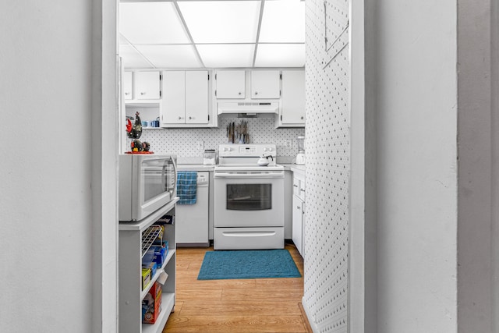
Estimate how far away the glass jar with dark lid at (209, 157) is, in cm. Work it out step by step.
Opposite edges: (209, 149), (209, 165)
Physical size ≈ 20.6 cm
Apparent size = 165 - 149 = 16 px
Focal length ≈ 300 px
Distance from the camera = focal length * physical size / apparent size = 300 * 20.6 / 16 = 386.2 cm
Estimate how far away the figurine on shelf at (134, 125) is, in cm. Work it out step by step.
Opposite edges: (136, 111), (138, 139)
Physical size ≈ 14.6 cm
Apparent size = sqrt((138 - 136)^2 + (139 - 111)^2) = 28 px
Distance from the camera = focal length * physical size / apparent size = 300 * 14.6 / 28 = 156.4 cm
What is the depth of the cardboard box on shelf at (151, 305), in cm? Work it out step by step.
Opposite edges: (156, 280), (153, 324)
Physical size ≈ 23.6 cm
Apparent size = sqrt((156 - 153)^2 + (324 - 280)^2) = 44 px
Distance from the camera = focal length * physical size / apparent size = 300 * 23.6 / 44 = 160.9 cm
